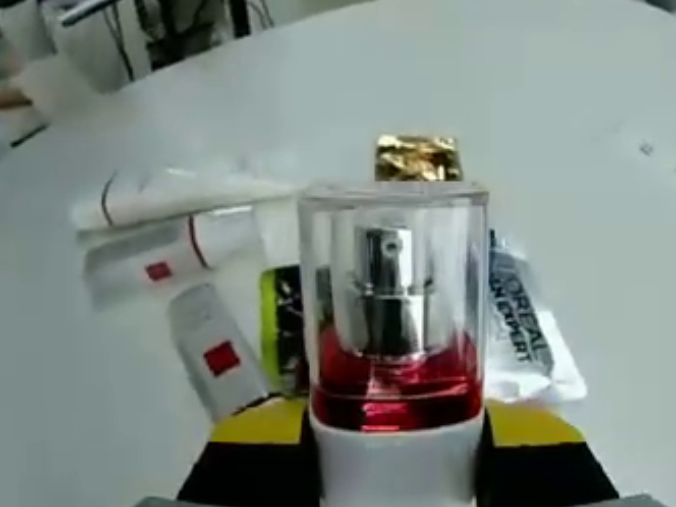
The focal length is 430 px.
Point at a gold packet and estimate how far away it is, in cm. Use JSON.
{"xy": [404, 157], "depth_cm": 33.5}
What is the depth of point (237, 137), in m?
0.368
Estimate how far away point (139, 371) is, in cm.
20.6
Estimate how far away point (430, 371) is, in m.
0.083
